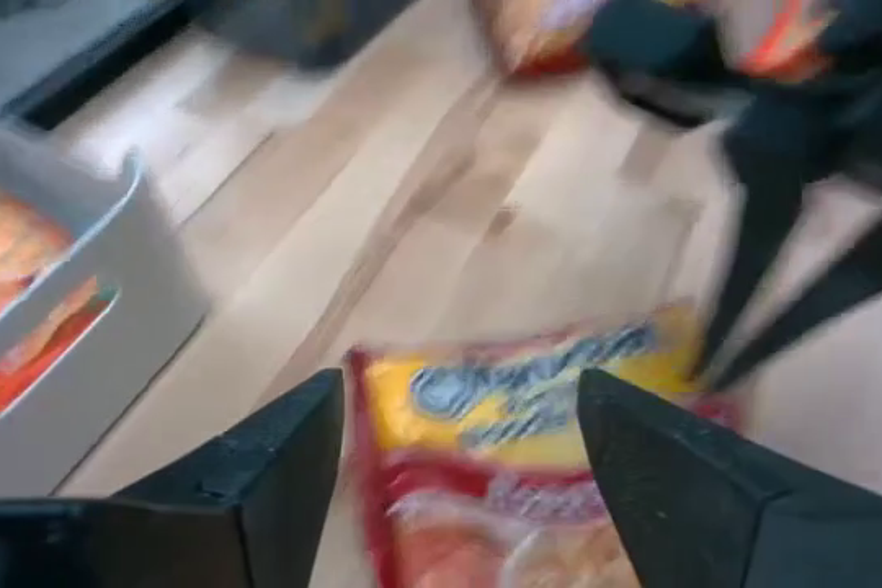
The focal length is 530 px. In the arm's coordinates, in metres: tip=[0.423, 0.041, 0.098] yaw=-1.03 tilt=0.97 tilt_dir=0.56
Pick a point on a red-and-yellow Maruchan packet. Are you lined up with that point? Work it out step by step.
Red-and-yellow Maruchan packet: pixel (484, 512)
Spot straight below the gripper: (454, 493)
Error right in the image ≈ 0.009 m
Error up in the image ≈ -0.006 m
Image right, in the arm's axes = (cos(yaw), sin(yaw)) = (cos(-1.03), sin(-1.03)) = (0.515, -0.857)
Image up, in the arm's axes = (-sin(yaw), cos(yaw)) = (0.857, 0.515)
Move = error right × image right + error up × image up = 0.009 × (0.515, -0.857) + (-0.006) × (0.857, 0.515) = (-0.001, -0.011) m
New position = tip + move = (0.423, 0.041) + (-0.001, -0.011) = (0.422, 0.030) m
Length of the move = √((-0.001)² + (-0.011)²) = 0.011 m
Lined up (within 0.02 m)? 0.011 < 0.02, so yes
